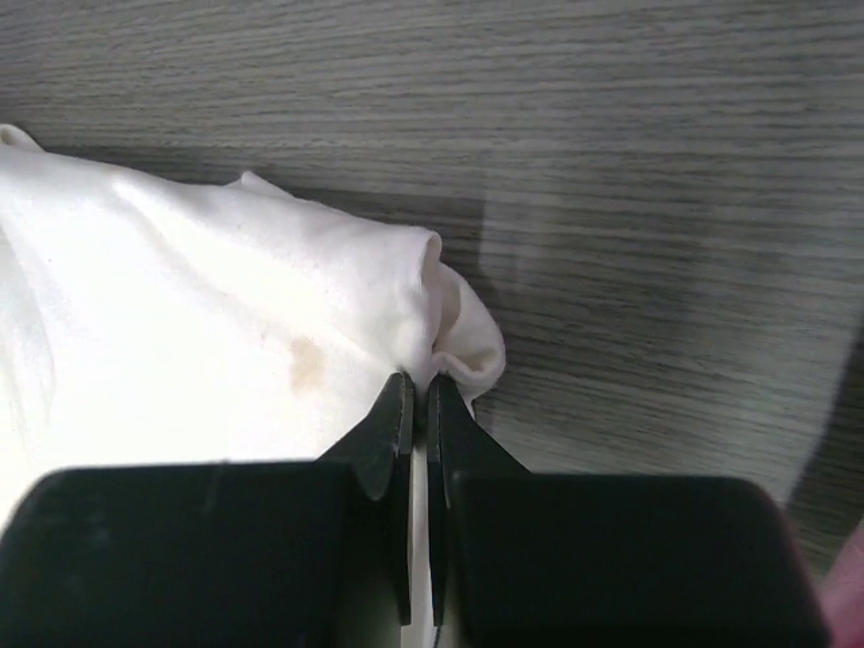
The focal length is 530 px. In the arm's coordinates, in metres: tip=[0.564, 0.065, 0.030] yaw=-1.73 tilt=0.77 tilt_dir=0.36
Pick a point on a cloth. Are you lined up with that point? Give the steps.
Cloth: pixel (186, 323)
Going straight down, the gripper lands at: (439, 377)
Offset right in the picture ≈ -0.081 m
Offset up in the picture ≈ 0.012 m
Picture right, in the arm's axes = (cos(yaw), sin(yaw)) = (cos(-1.73), sin(-1.73)) = (-0.159, -0.987)
Picture up, in the arm's axes = (-sin(yaw), cos(yaw)) = (0.987, -0.159)
Move = offset right · picture right + offset up · picture up = -0.081 · (-0.159, -0.987) + 0.012 · (0.987, -0.159) = (0.025, 0.078) m
Goal = tip + move = (0.564, 0.065) + (0.025, 0.078) = (0.589, 0.143) m
Distance to move = √(0.025² + 0.078²) = 0.082 m
Lined up (within 0.02 m)? 0.082 ≥ 0.02, so no
